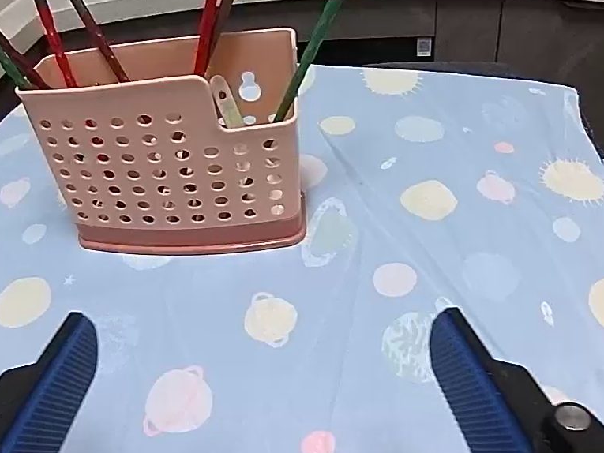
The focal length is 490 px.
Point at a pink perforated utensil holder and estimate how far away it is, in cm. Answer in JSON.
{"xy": [148, 171], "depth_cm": 32.3}
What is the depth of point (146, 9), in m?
0.747
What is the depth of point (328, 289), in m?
0.328
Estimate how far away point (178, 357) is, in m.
0.298
